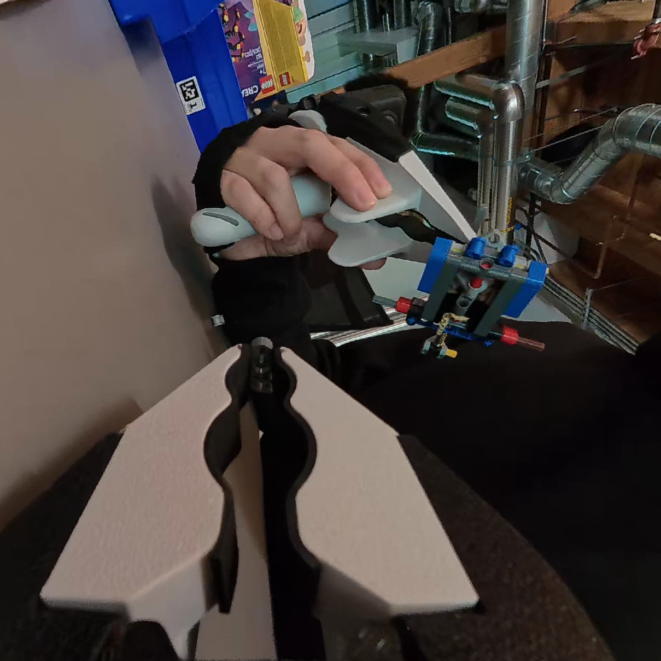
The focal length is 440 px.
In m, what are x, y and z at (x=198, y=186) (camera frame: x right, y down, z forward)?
(-0.086, -0.088, 0.285)

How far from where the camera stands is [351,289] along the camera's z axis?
1421 mm

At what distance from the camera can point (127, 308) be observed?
188mm

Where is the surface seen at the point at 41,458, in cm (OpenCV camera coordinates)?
(-7.5, 3.3, 10.0)

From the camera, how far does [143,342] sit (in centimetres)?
19.5

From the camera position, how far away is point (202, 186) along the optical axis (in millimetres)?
284

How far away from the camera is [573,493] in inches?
12.33

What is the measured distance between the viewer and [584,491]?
0.315 metres

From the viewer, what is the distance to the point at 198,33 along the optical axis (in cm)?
64.7

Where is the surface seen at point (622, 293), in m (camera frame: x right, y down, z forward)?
(2.192, -0.226, 3.899)

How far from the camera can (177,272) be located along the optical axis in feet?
0.973

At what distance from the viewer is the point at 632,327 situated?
369.9 cm

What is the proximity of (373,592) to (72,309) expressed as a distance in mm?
132

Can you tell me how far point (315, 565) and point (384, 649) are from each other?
0.015 m
